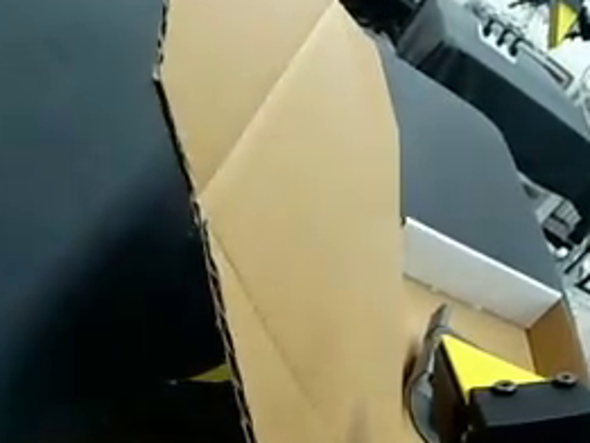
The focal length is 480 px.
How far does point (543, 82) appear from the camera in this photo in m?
1.523

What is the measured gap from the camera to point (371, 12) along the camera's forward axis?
3823 mm

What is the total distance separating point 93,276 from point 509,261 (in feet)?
1.115

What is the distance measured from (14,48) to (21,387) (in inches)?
9.32

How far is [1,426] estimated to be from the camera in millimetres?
135

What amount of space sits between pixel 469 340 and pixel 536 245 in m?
0.223

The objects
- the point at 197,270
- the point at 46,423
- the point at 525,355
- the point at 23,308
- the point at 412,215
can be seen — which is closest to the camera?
the point at 46,423

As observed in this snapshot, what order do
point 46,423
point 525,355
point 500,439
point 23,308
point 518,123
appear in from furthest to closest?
point 518,123, point 525,355, point 23,308, point 46,423, point 500,439

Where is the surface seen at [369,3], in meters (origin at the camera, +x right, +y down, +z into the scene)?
(0.612, -1.891, 3.802)

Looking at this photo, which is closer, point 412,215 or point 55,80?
point 55,80

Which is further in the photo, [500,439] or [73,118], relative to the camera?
[73,118]

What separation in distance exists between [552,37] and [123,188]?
34.4cm

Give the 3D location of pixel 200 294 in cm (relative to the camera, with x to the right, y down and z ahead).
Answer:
(-4.6, 3.5, 22.4)

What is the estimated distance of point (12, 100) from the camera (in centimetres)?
24.5

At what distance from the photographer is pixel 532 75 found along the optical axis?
147.5 centimetres

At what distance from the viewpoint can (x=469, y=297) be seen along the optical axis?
309mm

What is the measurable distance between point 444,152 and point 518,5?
173.6 centimetres

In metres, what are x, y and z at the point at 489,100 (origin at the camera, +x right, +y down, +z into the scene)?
(0.516, -0.320, 1.170)

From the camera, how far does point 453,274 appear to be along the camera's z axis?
0.988 ft

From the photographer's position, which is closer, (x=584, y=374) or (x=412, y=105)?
(x=584, y=374)

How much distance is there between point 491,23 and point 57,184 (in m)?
1.748

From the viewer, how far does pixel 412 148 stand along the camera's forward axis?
18.38 inches

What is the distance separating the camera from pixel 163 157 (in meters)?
0.281
